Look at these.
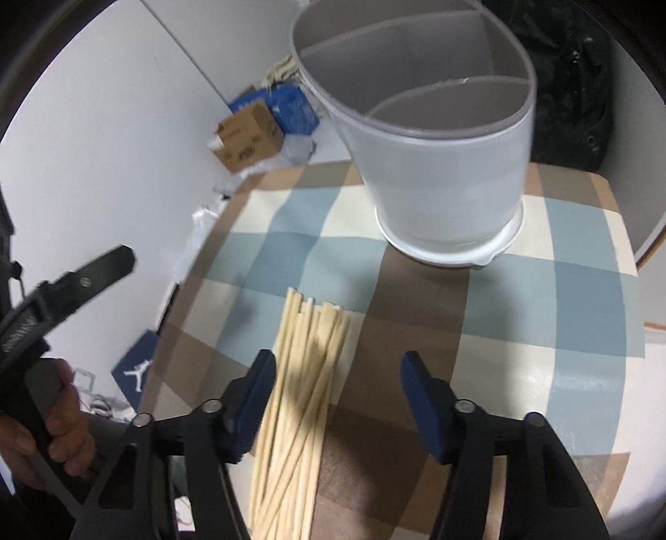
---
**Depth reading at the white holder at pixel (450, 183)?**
9.4cm.

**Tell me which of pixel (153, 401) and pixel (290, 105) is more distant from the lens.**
Pixel (290, 105).

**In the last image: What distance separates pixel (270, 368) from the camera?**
10.2cm.

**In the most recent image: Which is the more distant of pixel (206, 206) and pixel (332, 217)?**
Pixel (206, 206).

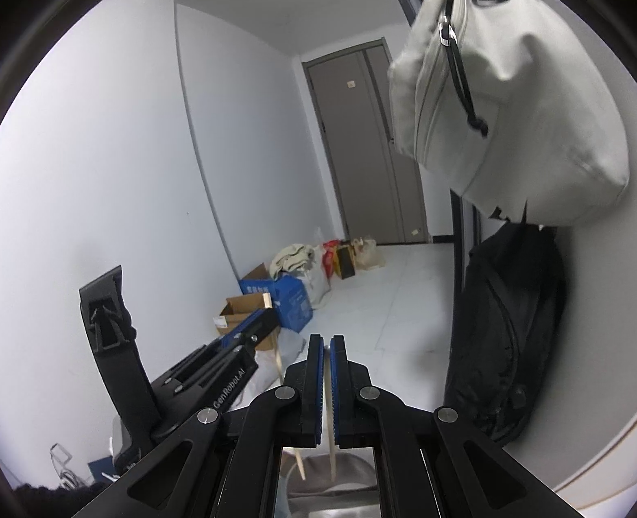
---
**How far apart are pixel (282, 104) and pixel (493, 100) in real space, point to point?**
214.0cm.

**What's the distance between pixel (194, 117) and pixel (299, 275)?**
112.4cm.

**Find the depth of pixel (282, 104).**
182.6cm.

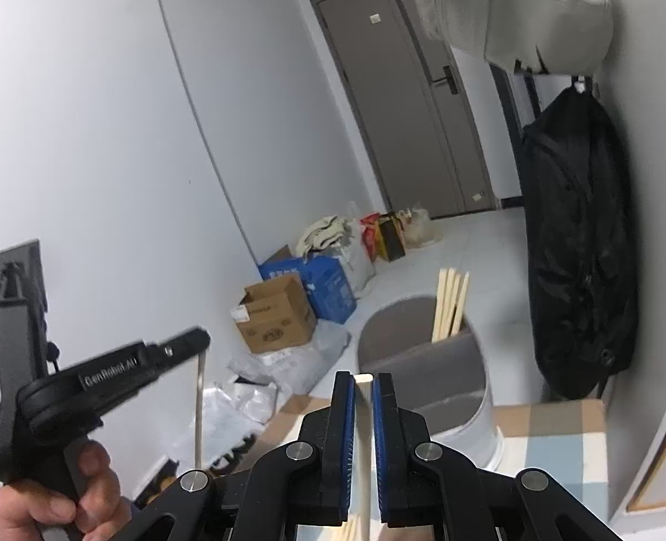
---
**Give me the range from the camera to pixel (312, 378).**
119.0cm.

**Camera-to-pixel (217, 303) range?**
130.1cm.

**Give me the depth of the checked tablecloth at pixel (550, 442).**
26.9cm.

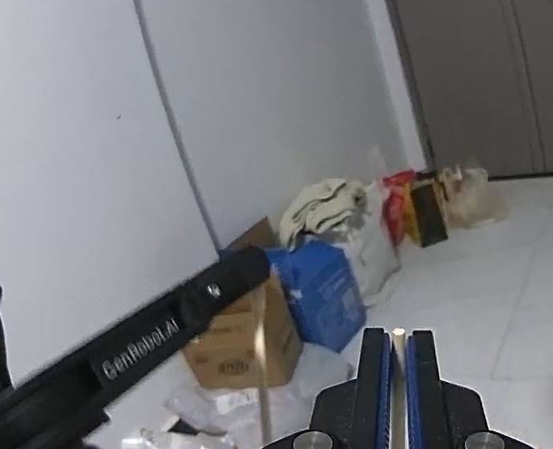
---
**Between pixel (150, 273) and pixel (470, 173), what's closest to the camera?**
Pixel (150, 273).

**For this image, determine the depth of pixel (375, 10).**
227.4cm.

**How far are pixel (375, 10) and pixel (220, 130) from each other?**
126.4cm.

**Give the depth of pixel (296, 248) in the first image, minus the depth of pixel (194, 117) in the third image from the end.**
-87.9cm.

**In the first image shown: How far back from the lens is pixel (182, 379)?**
20.4cm.

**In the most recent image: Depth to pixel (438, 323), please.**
140.5cm.

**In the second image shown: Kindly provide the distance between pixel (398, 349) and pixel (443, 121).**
113.3cm.

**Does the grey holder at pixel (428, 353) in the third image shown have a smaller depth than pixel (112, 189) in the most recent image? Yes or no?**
Yes.

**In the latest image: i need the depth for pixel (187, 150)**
139.8cm.

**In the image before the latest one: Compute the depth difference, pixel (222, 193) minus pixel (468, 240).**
-53.6cm.

